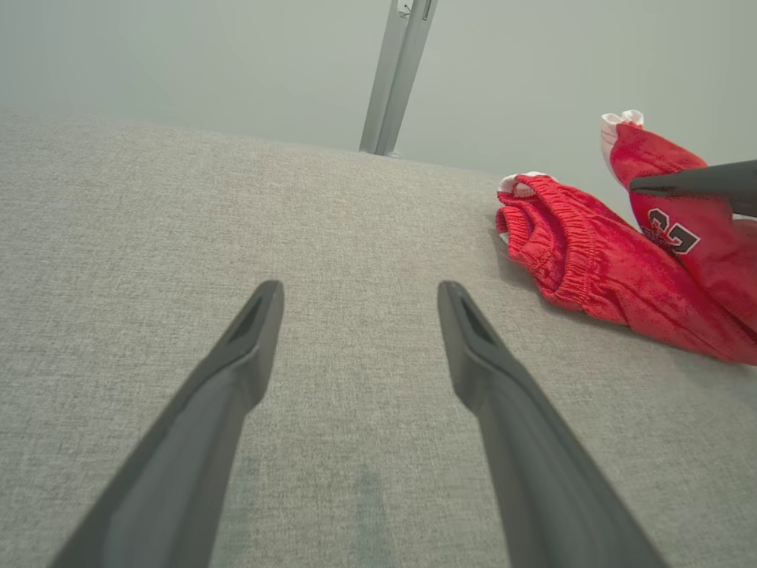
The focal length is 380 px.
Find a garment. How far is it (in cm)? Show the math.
Position in the image: (605, 273)
Endpoints: (500, 202), (743, 362)
Apparent size = √((743 - 500)² + (362 - 202)²) = 291 px
True size ≈ 18.3 cm
Distance = focal length × true size / apparent size = 380 × 18.3 / 291 = 23.9 cm
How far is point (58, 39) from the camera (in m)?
0.553
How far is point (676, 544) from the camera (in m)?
0.156
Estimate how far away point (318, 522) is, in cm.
13.8
